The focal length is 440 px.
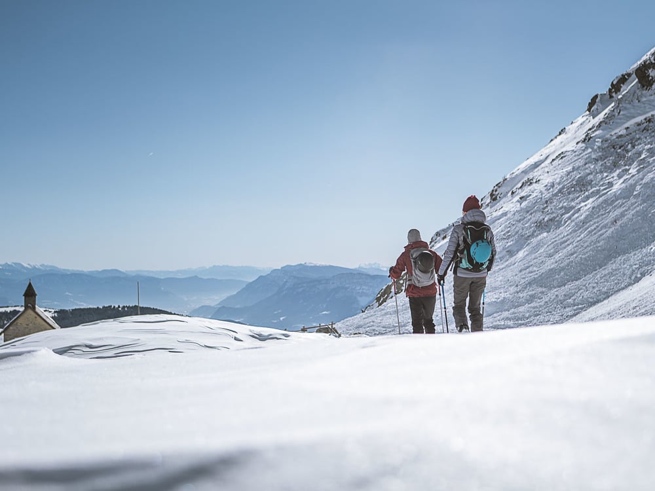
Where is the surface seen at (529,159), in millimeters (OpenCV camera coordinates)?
(16224, -6916, 35562)

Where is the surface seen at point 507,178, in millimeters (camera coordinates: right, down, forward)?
(13381, -4978, 32844)

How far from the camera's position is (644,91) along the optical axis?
2619 cm

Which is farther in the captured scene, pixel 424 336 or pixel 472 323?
pixel 472 323

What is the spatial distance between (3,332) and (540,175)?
142 feet

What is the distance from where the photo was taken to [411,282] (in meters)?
7.68

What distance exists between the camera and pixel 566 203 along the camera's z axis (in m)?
19.3

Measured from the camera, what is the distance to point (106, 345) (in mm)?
4504

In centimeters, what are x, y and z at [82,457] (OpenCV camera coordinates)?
(-55, 48, 100)

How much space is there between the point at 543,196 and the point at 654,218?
7.46 meters

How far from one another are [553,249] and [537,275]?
7.86ft

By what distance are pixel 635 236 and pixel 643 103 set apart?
1617 cm

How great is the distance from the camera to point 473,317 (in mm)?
7473

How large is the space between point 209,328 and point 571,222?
15974 mm

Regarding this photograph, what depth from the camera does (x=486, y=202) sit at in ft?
107

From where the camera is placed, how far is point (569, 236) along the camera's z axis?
16.2 m

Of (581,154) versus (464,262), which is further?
(581,154)

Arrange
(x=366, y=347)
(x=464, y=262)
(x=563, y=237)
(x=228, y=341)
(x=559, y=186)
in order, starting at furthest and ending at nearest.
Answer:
(x=559, y=186)
(x=563, y=237)
(x=464, y=262)
(x=228, y=341)
(x=366, y=347)

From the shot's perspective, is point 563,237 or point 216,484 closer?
point 216,484

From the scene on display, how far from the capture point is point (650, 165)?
17.9 metres

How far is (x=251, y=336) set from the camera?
5992mm

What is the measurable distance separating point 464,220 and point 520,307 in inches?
267

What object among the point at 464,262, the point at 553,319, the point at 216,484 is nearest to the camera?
the point at 216,484
